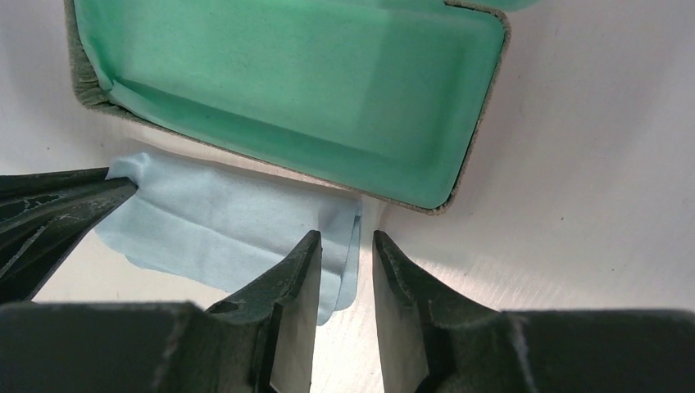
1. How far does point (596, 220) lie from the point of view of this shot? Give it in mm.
approximately 126 mm
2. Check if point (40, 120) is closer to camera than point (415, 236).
no
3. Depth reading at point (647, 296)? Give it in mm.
approximately 130 mm
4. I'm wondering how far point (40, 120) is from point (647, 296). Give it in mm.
approximately 287 mm
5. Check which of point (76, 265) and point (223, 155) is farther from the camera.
point (76, 265)
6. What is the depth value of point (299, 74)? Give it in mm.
approximately 135 mm
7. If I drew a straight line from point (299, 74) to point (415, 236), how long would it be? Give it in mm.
approximately 79 mm
